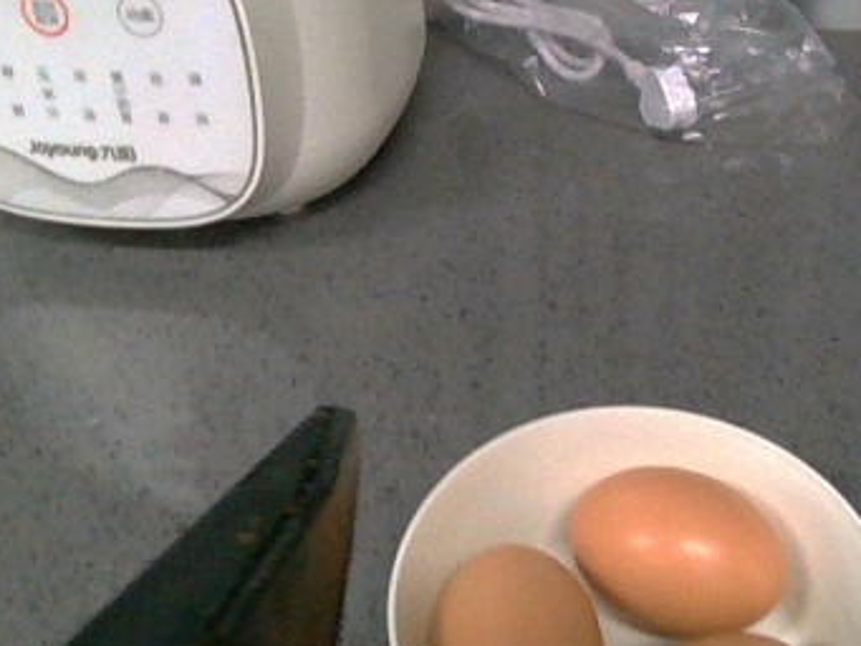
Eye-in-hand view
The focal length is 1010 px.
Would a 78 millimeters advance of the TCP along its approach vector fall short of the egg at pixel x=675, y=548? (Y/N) Y
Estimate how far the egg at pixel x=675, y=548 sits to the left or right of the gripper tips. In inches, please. It comes to 1.0 inches to the right.
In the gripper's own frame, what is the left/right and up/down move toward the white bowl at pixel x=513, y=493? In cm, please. In the gripper's own frame, pointing the fingers straight at the white bowl at pixel x=513, y=493 calls for a shift of 1.5 centimeters to the left and 13.4 centimeters down.
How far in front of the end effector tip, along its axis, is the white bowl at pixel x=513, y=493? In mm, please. About 122 millimeters.
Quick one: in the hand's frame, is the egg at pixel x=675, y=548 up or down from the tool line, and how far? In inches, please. The up/down move of the end effector in its own frame that lines it up with the egg at pixel x=675, y=548 is 5.2 inches down.
